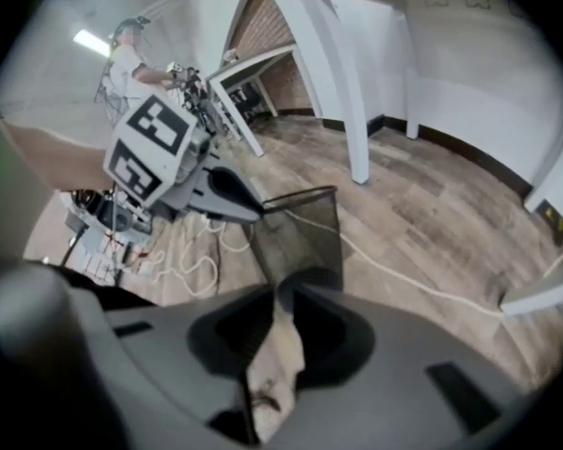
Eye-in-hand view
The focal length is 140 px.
Prompt: Is it the case that pixel [164, 168] lies farther from the camera than pixel [265, 191]?
Response: no

Prompt: farther from camera: pixel [390, 215] or pixel [267, 217]?
Response: pixel [390, 215]

Prompt: depth of pixel [375, 102]
Response: roughly 56.1 centimeters

Prompt: Depth of pixel [343, 211] from the viewer?
Response: roughly 53.2 centimeters

Prompt: How far apart are pixel [375, 102] and pixel [390, 215] in real space, point to point?
Response: roughly 73.6 centimeters

